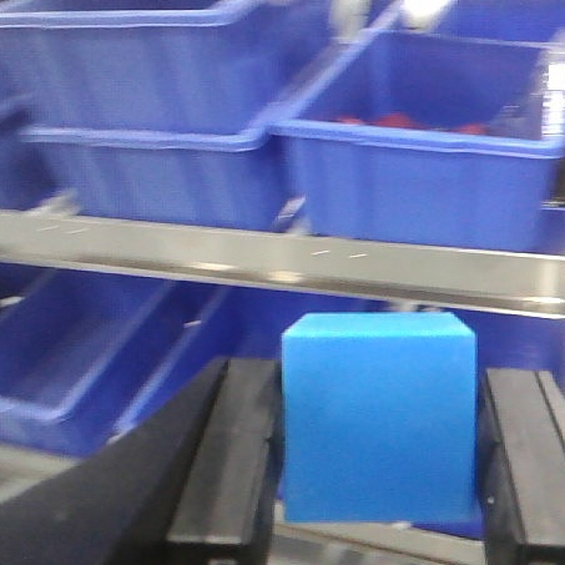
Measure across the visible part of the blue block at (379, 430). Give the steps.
Actual size ≈ 3.9 cm
Edges: (378, 313), (380, 521)
Size in pixels = √((380 − 378)² + (521 − 313)²) = 208 px
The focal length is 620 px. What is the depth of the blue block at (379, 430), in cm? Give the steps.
Depth = focal length × actual size / size in pixels = 620 × 3.9 / 208 = 11.6 cm
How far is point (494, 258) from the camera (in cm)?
74.2
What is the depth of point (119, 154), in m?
0.776
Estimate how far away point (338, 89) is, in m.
0.896
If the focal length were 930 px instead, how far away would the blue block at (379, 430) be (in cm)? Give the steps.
Depth = focal length × actual size / size in pixels = 930 × 3.9 / 208 = 17.4 cm
